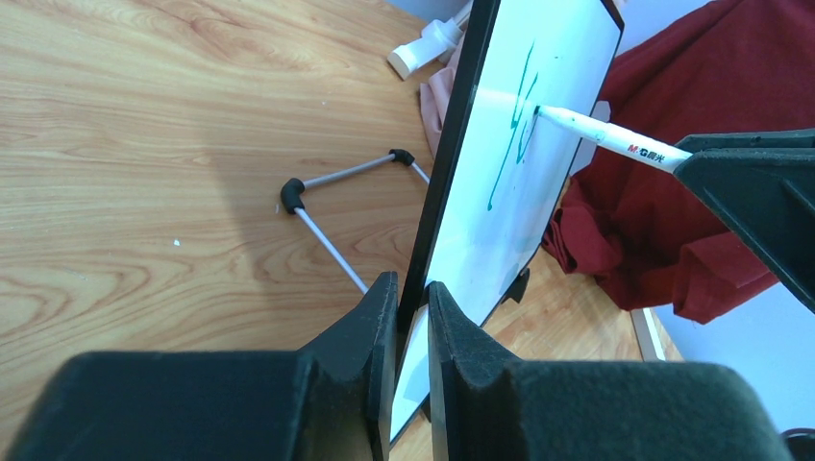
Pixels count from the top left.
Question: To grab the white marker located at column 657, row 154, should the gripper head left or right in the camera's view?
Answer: right

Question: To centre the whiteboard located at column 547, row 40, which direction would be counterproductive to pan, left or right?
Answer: left

